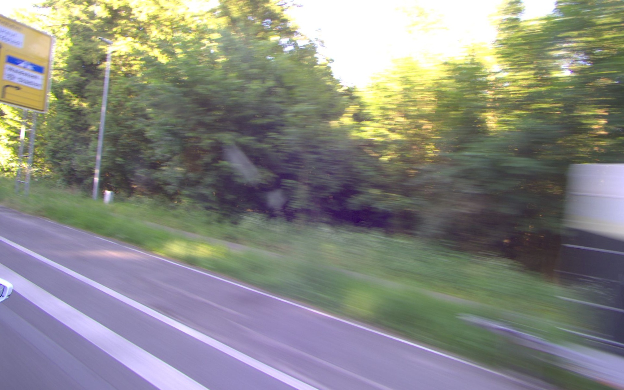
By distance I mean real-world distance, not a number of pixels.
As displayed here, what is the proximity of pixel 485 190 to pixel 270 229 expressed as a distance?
22.4 feet

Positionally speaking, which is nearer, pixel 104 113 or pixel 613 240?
pixel 613 240

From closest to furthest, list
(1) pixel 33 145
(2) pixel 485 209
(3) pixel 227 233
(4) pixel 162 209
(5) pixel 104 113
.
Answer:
(2) pixel 485 209, (3) pixel 227 233, (4) pixel 162 209, (5) pixel 104 113, (1) pixel 33 145

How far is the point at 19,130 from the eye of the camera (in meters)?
25.0

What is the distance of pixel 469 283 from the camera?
24.6ft

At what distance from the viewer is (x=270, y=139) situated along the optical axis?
41.4 feet

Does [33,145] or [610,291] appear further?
[33,145]

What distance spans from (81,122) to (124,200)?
23.2 ft

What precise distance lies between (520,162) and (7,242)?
10971 mm

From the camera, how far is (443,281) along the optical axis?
7891 millimetres

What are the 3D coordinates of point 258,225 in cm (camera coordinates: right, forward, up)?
(-213, 1239, -80)

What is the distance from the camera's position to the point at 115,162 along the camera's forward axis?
58.6 ft

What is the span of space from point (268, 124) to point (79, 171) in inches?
612

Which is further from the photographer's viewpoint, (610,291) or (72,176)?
(72,176)

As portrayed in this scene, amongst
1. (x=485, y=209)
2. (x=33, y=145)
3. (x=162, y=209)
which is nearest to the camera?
(x=485, y=209)

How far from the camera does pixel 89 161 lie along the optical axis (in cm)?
1974

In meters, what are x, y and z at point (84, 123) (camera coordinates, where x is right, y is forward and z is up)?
(-15.21, 21.30, 5.14)

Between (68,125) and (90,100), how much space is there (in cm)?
253

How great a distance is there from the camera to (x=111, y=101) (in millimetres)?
18601

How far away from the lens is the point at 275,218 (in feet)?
47.0

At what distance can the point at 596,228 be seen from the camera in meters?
2.66

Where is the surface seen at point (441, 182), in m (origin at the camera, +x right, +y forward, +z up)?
(3.86, 9.68, 0.60)

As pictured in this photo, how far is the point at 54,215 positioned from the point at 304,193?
8261 mm
